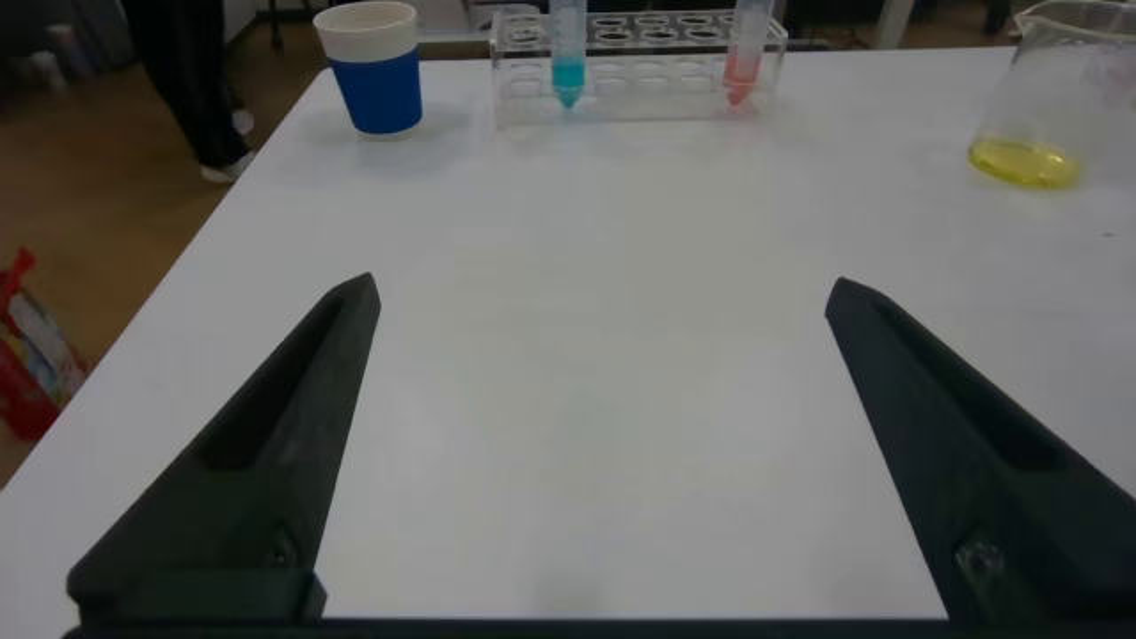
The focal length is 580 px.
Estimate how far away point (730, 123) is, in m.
0.50
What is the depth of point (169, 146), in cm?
205.3
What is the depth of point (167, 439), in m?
0.27
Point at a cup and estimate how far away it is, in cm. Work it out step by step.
Position in the image: (387, 86)
Edge pixels: (333, 72), (417, 67)
Span in pixels = √((417 - 333)² + (72 - 67)²) = 84 px
Real span ≈ 6.4 cm
Distance = focal length × real span / span in pixels = 580 × 6.4 / 84 = 44.2 cm
